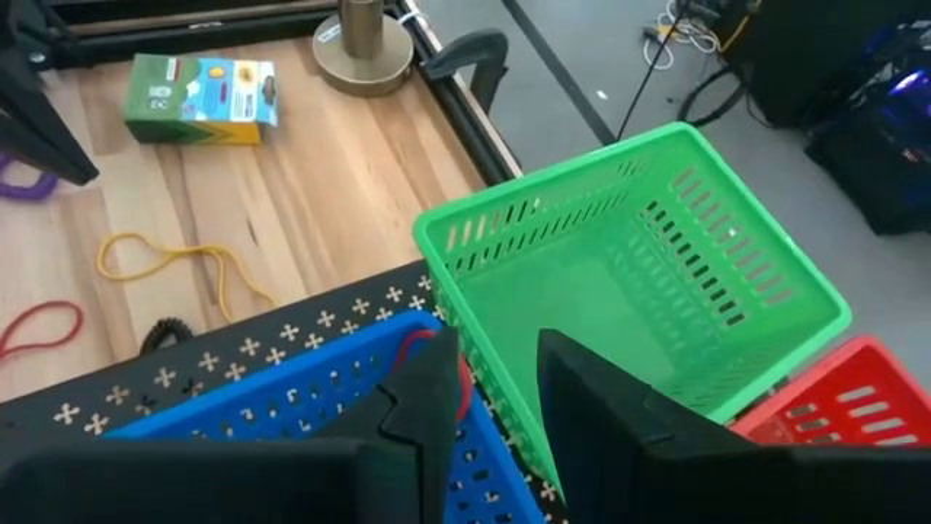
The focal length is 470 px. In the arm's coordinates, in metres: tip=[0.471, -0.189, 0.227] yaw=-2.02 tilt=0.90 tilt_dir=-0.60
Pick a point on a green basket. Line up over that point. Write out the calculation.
Green basket: pixel (626, 249)
Spot straight below the gripper: (470, 392)
Gap right in the picture ~ 0.098 m
Gap up in the picture ~ 0.097 m
Picture right, in the arm's axes = (cos(yaw), sin(yaw)) = (cos(-2.02), sin(-2.02)) = (-0.434, -0.901)
Picture up, in the arm's axes = (-sin(yaw), cos(yaw)) = (0.901, -0.434)
Move = gap right * picture right + gap up * picture up = 0.098 * (-0.434, -0.901) + 0.097 * (0.901, -0.434) = (0.045, -0.130) m
New position = tip + move = (0.471, -0.189) + (0.045, -0.130) = (0.516, -0.319) m
Distance to move = sqrt(0.045**2 + (-0.130)**2) = 0.138 m
Lined up to begin with (within 0.02 m)? 0.138 >= 0.02, so no
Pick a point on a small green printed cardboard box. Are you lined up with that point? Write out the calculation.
Small green printed cardboard box: pixel (201, 101)
Spot straight below the gripper: (470, 392)
Gap right in the picture ~ -0.188 m
Gap up in the picture ~ 0.267 m
Picture right, in the arm's axes = (cos(yaw), sin(yaw)) = (cos(-2.02), sin(-2.02)) = (-0.434, -0.901)
Picture up, in the arm's axes = (-sin(yaw), cos(yaw)) = (0.901, -0.434)
Move = gap right * picture right + gap up * picture up = -0.188 * (-0.434, -0.901) + 0.267 * (0.901, -0.434) = (0.322, 0.054) m
New position = tip + move = (0.471, -0.189) + (0.322, 0.054) = (0.793, -0.135) m
Distance to move = sqrt(0.322**2 + 0.054**2) = 0.326 m
Lined up (within 0.02 m)? 0.326 >= 0.02, so no
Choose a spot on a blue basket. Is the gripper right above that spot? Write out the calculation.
Blue basket: pixel (285, 399)
Spot straight below the gripper: (470, 392)
Gap right in the picture ~ -0.056 m
Gap up in the picture ~ -0.001 m
Picture right, in the arm's axes = (cos(yaw), sin(yaw)) = (cos(-2.02), sin(-2.02)) = (-0.434, -0.901)
Picture up, in the arm's axes = (-sin(yaw), cos(yaw)) = (0.901, -0.434)
Move = gap right * picture right + gap up * picture up = -0.056 * (-0.434, -0.901) + (-0.001) * (0.901, -0.434) = (0.023, 0.051) m
New position = tip + move = (0.471, -0.189) + (0.023, 0.051) = (0.494, -0.138) m
Distance to move = sqrt(0.023**2 + 0.051**2) = 0.056 m
Lined up (within 0.02 m)? 0.056 >= 0.02, so no
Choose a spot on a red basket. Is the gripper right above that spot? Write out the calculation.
Red basket: pixel (854, 402)
Spot straight below the gripper: (470, 392)
Gap right in the picture ~ 0.169 m
Gap up in the picture ~ 0.011 m (as if seen from straight overhead; perspective puts the point's pixel below the landing spot)
Picture right, in the arm's axes = (cos(yaw), sin(yaw)) = (cos(-2.02), sin(-2.02)) = (-0.434, -0.901)
Picture up, in the arm's axes = (-sin(yaw), cos(yaw)) = (0.901, -0.434)
Move = gap right * picture right + gap up * picture up = 0.169 * (-0.434, -0.901) + 0.011 * (0.901, -0.434) = (-0.063, -0.157) m
New position = tip + move = (0.471, -0.189) + (-0.063, -0.157) = (0.408, -0.346) m
Distance to move = sqrt((-0.063)**2 + (-0.157)**2) = 0.169 m
Lined up (within 0.02 m)? 0.169 >= 0.02, so no
